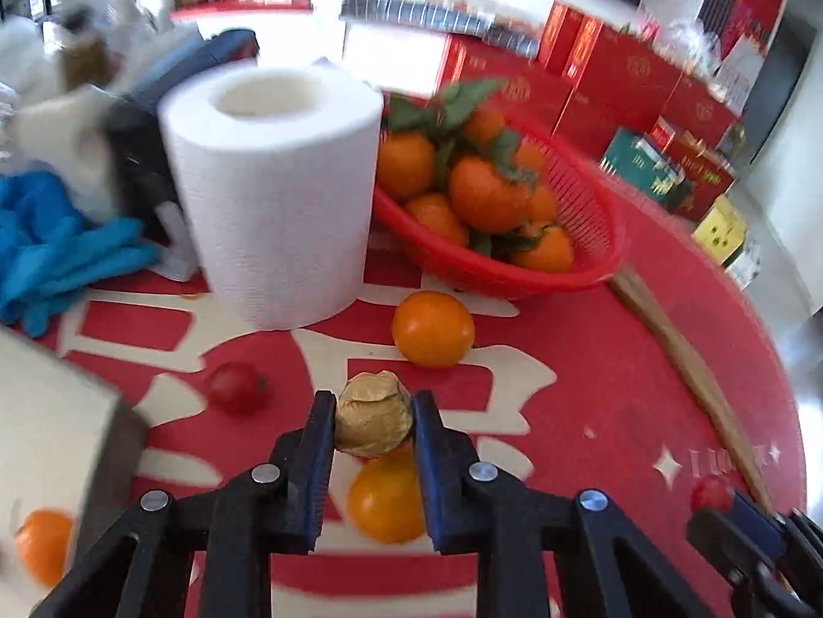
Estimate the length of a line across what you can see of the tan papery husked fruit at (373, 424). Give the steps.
True size ≈ 2.7 cm
Opposite edges: (373, 373), (373, 457)
Apparent size = 457 - 373 = 84 px
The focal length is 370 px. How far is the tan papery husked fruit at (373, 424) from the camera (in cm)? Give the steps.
Distance from the camera = focal length · true size / apparent size = 370 · 2.7 / 84 = 11.9 cm
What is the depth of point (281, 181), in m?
0.106
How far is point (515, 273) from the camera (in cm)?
14.4
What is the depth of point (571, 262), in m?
0.185
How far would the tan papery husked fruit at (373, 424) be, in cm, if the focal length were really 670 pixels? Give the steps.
Distance from the camera = focal length · true size / apparent size = 670 · 2.7 / 84 = 21.5 cm
